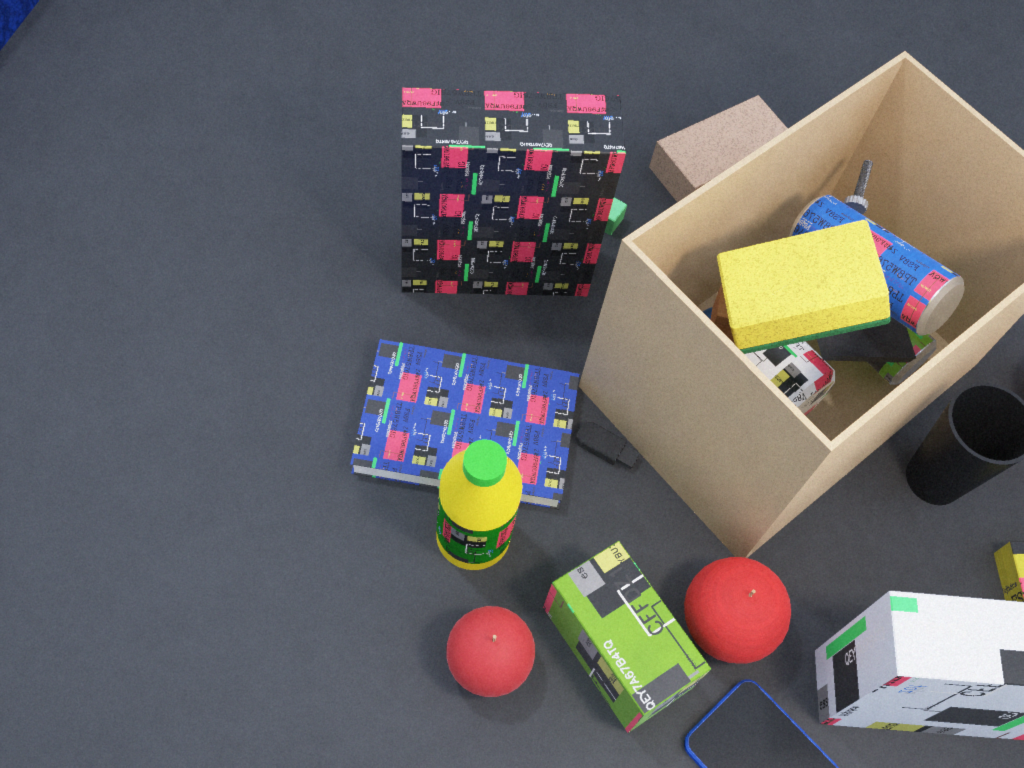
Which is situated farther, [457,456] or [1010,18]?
[1010,18]

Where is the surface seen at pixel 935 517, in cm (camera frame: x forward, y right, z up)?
(95.8, 35.2, -11.1)

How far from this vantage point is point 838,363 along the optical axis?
3.331ft

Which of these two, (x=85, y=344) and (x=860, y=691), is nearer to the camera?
(x=860, y=691)

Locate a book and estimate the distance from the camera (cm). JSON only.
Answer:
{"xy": [460, 410], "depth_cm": 94.4}

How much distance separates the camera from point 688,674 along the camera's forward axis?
32.00 inches

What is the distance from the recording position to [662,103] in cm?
114.0

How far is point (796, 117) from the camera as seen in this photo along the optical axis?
3.763 feet

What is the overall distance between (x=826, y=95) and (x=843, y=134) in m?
0.249

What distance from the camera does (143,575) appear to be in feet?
2.883

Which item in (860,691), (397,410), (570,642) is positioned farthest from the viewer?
(397,410)

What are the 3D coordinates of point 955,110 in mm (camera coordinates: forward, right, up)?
(884, 341, 210)

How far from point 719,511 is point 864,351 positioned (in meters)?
0.180

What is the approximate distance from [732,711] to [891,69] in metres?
0.507

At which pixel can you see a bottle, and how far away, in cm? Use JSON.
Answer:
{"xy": [477, 505], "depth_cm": 80.3}

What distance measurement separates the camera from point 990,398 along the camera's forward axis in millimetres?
904

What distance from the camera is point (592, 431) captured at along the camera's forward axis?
3.128 ft

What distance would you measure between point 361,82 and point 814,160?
448mm

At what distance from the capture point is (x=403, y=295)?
1.013 m
